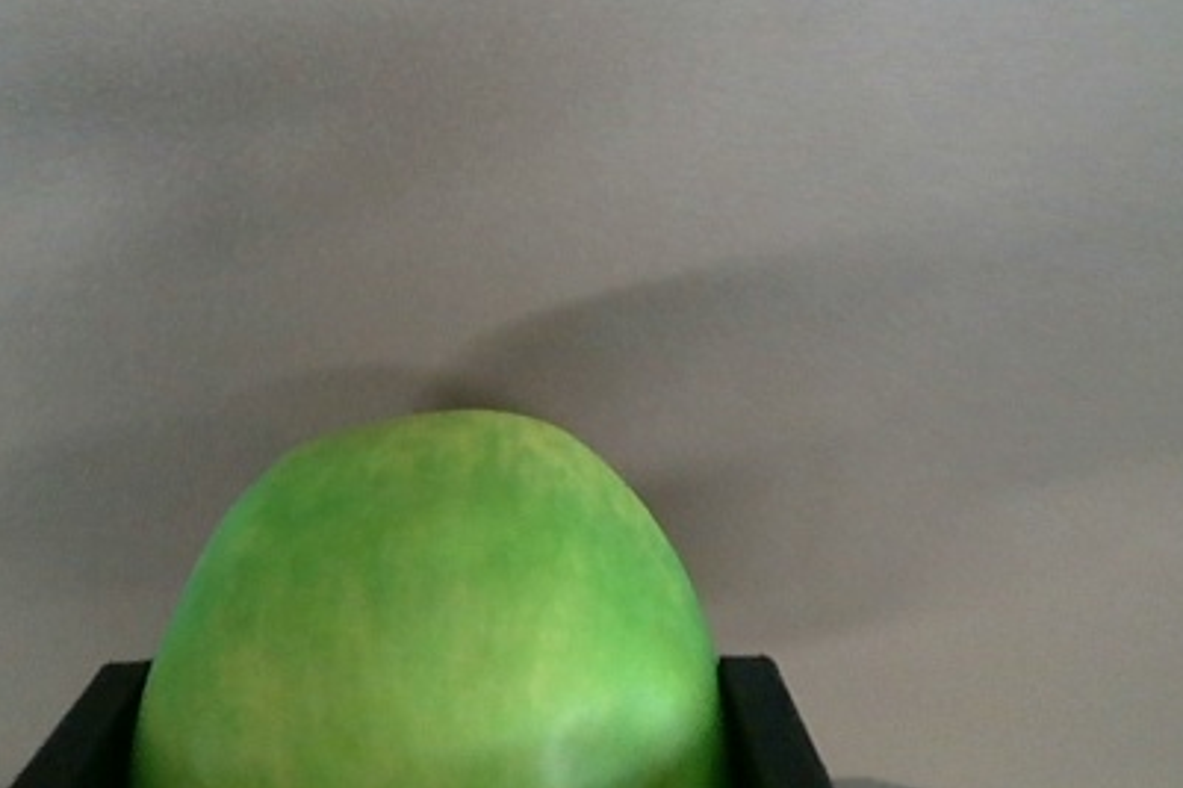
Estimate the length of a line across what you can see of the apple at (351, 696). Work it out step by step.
Real span ≈ 6.8 cm
Edge pixels: (146, 696), (715, 696)
Span in pixels = 715 - 146 = 569 px
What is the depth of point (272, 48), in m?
0.180
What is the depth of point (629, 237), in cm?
19.0
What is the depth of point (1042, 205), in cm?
18.8
